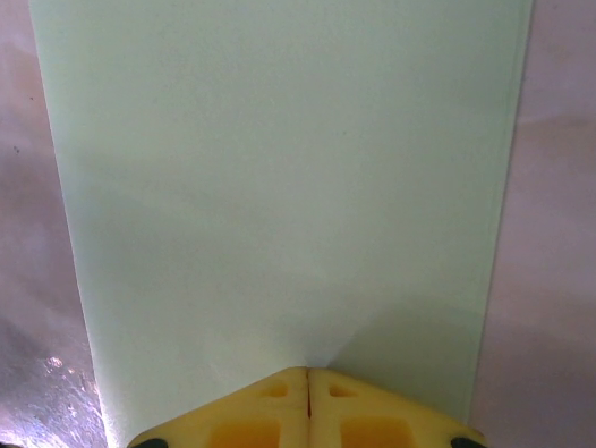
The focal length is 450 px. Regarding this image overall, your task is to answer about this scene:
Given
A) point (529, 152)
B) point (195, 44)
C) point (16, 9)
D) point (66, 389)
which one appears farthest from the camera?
point (66, 389)

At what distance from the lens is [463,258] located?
0.070 metres

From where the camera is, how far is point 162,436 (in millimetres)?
65

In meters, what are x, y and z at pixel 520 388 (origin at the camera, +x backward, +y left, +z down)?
(-0.072, -0.036, 0.027)

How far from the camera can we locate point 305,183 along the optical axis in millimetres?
80

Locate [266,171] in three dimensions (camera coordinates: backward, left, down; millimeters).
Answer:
(-83, 6, -10)

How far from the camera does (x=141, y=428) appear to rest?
0.133m

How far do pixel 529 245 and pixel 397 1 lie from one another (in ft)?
0.132

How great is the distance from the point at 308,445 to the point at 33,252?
0.108 meters

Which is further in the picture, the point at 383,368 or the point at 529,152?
the point at 383,368

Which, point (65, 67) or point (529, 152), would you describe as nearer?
point (529, 152)

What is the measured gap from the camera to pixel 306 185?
80mm

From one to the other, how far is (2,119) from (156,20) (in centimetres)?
6.3

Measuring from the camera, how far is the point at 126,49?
9.1 centimetres

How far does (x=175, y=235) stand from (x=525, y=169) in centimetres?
7.1

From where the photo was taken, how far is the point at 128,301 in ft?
0.381

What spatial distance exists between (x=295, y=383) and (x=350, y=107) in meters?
0.050

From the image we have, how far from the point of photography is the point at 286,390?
0.080 metres

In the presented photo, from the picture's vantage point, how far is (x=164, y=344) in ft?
0.375

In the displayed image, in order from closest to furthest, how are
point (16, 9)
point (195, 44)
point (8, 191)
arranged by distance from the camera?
point (195, 44), point (16, 9), point (8, 191)

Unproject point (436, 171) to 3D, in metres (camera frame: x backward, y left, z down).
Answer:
(-0.068, -0.021, -0.008)

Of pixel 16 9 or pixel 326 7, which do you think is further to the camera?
pixel 16 9
